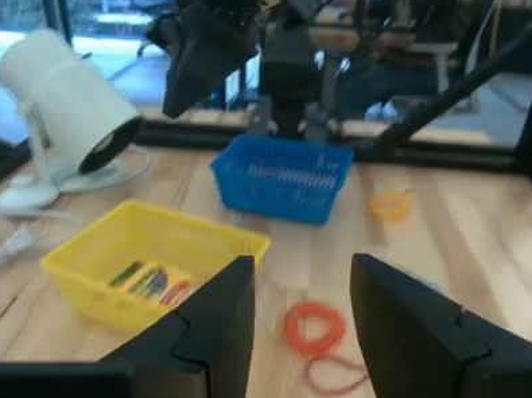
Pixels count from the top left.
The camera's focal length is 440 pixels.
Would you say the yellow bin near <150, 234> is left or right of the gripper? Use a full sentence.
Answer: The yellow bin near <150, 234> lies to the gripper's left.
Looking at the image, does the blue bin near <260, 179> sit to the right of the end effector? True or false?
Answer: False.
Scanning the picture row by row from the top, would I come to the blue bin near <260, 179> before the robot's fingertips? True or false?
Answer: True.
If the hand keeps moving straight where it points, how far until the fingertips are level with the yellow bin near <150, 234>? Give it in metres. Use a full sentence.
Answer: The approach depth from the fingertips to the yellow bin near <150, 234> is about 0.285m.
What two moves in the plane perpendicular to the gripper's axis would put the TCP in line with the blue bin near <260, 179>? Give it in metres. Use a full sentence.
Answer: In the gripper's own frame, pointing the fingers straight at the blue bin near <260, 179> calls for a shift of 0.020m to the left and 0.091m down.
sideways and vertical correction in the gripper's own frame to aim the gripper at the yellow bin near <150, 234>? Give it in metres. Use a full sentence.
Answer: To center the yellow bin near <150, 234> on the tool axis, the gripper moves 0.124m to the left and 0.121m down.
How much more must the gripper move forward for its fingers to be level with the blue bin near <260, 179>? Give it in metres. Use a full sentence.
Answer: Measured along the approach axis, the fingertips are short of the blue bin near <260, 179> by 0.367m.
